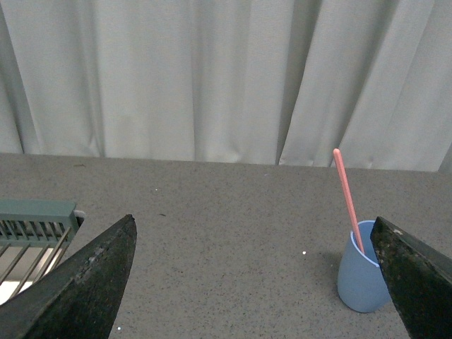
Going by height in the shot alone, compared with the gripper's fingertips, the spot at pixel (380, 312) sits lower.
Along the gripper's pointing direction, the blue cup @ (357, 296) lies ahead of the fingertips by 15 centimetres.
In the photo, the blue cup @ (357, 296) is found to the right of the gripper.
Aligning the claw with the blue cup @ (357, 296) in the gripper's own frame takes 16 centimetres right and 24 centimetres down.
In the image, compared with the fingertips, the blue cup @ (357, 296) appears lower.
